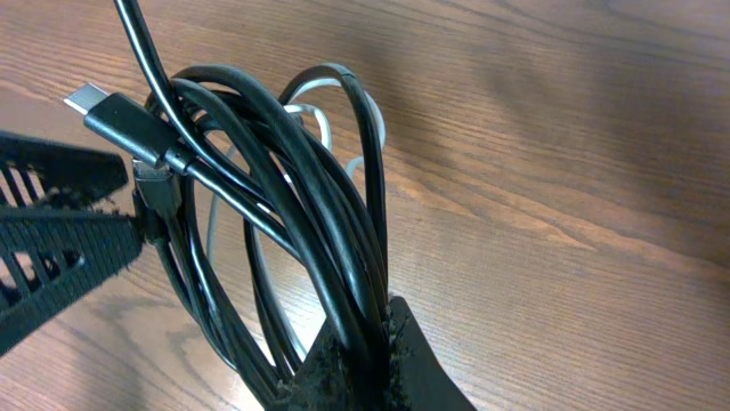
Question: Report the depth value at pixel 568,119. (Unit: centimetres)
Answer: Pixel 568,119 sits about 36.0 centimeters away.

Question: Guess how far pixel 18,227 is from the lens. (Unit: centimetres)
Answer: Looks like 9.3 centimeters.

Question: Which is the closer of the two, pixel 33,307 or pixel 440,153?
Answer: Pixel 33,307 is in front.

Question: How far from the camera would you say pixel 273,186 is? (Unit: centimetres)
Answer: 8.9 centimeters or so.

